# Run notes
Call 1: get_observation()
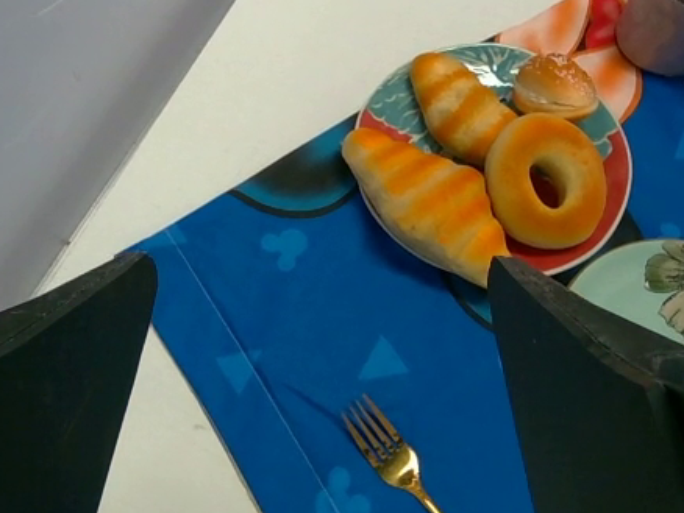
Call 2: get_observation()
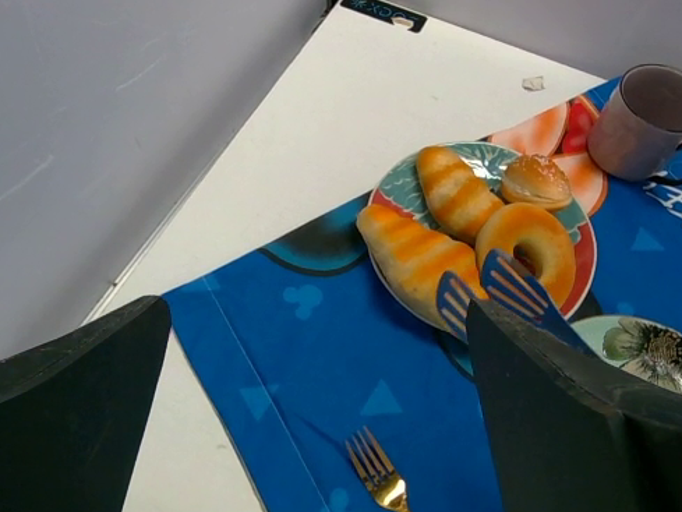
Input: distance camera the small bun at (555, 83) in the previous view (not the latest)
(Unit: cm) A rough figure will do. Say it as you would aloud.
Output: forty-five centimetres
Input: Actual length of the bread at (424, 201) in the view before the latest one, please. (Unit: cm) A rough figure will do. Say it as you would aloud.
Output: twelve centimetres
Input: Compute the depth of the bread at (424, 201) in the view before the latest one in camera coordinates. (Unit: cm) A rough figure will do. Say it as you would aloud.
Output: forty-two centimetres
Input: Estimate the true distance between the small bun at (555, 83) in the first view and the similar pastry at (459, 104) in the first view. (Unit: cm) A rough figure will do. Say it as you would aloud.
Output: seven centimetres
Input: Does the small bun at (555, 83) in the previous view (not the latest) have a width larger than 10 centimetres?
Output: no
